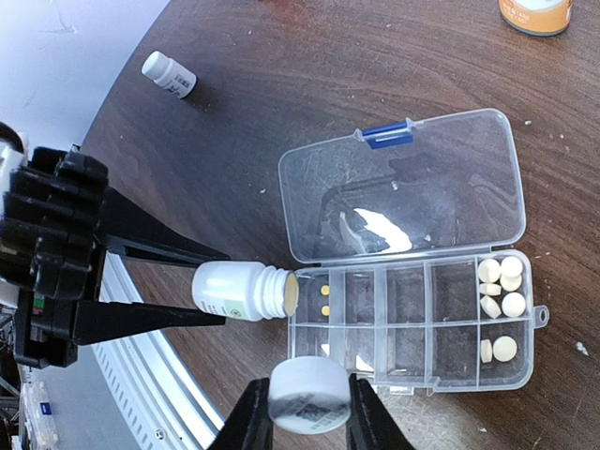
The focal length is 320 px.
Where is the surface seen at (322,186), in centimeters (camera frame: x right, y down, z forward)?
(1.1, -2.3, 20.3)

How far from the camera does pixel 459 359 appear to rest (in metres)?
0.14

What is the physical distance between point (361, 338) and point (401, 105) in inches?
5.67

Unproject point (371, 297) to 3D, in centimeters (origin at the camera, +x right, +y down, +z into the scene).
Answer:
(3.7, 4.1, 17.0)

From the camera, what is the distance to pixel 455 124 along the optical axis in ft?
0.55

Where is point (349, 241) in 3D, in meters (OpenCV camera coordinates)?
(0.026, 0.011, 0.185)

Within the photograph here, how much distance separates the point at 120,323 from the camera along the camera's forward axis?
4.66 inches

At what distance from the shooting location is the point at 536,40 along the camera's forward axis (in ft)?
0.48

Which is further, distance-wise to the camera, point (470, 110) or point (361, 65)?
point (361, 65)

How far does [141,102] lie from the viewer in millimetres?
395

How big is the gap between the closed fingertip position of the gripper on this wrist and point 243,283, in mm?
62

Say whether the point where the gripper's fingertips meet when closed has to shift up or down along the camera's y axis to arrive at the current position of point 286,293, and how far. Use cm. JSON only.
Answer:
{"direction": "up", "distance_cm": 2.3}

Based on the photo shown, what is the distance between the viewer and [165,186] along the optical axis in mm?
300

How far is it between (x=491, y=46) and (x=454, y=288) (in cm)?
15.7

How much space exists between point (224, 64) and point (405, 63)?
19.8 cm

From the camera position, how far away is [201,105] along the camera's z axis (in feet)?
1.00

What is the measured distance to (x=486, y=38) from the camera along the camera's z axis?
16.5 centimetres

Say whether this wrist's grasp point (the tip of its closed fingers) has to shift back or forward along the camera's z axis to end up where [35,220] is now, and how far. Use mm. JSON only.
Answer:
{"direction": "back", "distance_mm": 43}

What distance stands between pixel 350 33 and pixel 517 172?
0.17 metres

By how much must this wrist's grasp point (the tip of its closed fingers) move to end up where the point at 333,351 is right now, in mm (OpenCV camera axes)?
(15, 19, 81)

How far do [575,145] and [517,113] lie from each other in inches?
1.54

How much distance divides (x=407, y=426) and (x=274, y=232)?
148mm

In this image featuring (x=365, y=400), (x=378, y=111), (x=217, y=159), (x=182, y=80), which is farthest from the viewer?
(x=182, y=80)

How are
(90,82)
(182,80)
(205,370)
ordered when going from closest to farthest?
(205,370) → (182,80) → (90,82)

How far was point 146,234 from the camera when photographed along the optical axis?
135 mm

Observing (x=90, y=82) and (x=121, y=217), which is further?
(x=90, y=82)

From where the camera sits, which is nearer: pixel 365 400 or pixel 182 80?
pixel 365 400
